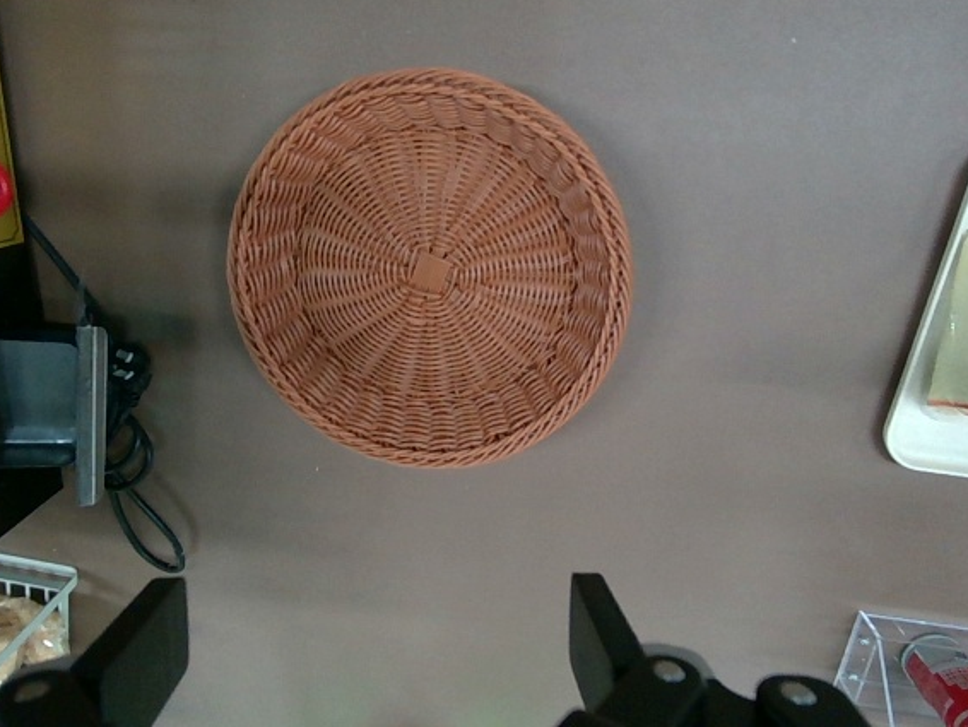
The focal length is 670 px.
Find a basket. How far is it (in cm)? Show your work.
Pixel: (431, 252)
Endpoints: (228, 268), (630, 268)
Apparent size = 630 - 228 = 402 px
Real size ≈ 28.9 cm
Depth = focal length · real size / apparent size = 670 · 28.9 / 402 = 48.2 cm
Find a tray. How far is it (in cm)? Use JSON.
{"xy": [953, 445], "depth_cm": 53.9}
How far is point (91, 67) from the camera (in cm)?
50.3
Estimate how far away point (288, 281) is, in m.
0.52
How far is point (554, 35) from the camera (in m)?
0.47
